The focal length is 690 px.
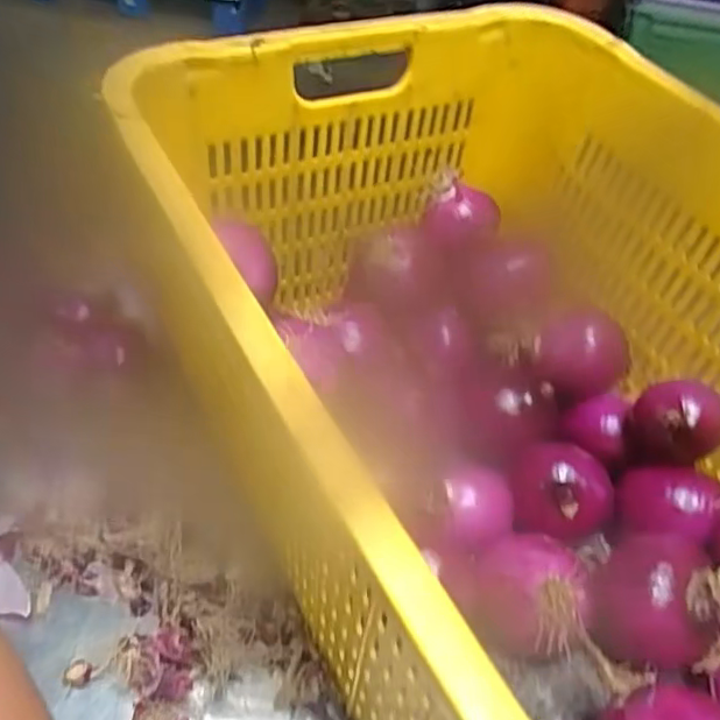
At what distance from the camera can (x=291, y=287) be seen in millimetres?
688

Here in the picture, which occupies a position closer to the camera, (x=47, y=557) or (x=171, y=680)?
(x=171, y=680)

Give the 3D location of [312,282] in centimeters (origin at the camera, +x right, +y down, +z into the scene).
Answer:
(-4.8, -7.8, 69.7)

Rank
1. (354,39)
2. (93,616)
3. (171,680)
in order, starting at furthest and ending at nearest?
(354,39), (93,616), (171,680)

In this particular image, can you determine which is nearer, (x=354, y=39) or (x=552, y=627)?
(x=552, y=627)

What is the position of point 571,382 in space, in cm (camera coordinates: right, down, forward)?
(18.5, 2.0, 62.3)

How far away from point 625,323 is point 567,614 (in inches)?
11.20

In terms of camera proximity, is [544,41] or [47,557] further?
[544,41]

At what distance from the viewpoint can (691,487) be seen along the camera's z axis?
0.552m

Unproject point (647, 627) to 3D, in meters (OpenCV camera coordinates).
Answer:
(0.199, 0.186, 0.488)

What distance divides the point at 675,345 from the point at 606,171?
161 mm

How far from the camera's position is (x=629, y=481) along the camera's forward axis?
1.887ft

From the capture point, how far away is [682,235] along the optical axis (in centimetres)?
57.1

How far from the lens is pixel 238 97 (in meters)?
0.529

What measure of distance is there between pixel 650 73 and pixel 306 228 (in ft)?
1.034

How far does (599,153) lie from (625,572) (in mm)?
355

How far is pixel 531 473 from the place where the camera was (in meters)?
0.572

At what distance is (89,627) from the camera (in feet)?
1.645

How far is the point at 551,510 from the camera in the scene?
554mm

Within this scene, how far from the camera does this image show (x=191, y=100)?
517 mm

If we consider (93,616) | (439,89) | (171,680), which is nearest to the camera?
(171,680)

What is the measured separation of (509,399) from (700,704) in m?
0.265

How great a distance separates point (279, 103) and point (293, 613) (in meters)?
0.398
